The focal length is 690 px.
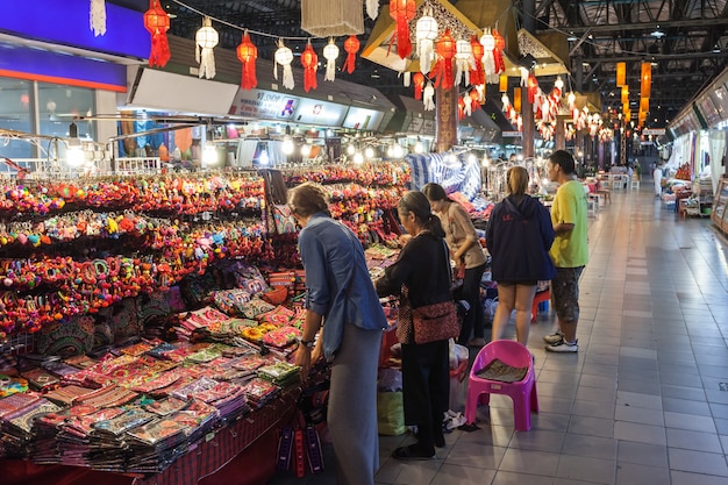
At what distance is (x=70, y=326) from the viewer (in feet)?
14.0

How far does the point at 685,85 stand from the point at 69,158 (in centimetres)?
4262

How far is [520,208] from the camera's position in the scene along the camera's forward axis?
556 cm

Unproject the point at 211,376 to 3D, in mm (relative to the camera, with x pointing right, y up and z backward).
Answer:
(-879, -769, -3955)

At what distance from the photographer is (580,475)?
157 inches

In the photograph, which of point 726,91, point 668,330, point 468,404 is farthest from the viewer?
point 726,91

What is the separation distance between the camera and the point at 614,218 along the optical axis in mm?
20031

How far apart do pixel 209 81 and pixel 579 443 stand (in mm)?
9627

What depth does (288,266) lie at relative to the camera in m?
6.28

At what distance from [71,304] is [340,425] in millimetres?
1729

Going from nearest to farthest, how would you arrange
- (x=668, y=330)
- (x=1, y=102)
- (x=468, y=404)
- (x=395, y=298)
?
(x=468, y=404) < (x=395, y=298) < (x=668, y=330) < (x=1, y=102)

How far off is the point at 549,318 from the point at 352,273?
195 inches

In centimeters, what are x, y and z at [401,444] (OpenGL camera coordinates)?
(25, -133, -452)

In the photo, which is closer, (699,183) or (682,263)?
(682,263)

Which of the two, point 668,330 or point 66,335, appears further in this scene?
point 668,330

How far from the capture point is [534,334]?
23.5 feet

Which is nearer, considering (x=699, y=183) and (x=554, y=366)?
(x=554, y=366)

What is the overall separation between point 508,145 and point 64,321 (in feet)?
121

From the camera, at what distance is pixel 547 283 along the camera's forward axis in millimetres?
7395

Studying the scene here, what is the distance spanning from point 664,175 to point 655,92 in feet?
27.0

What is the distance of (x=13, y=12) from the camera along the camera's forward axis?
7.57 m

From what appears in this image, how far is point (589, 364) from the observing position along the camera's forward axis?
6152 mm

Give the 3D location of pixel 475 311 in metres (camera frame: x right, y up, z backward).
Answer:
(1.05, -0.65, -6.50)
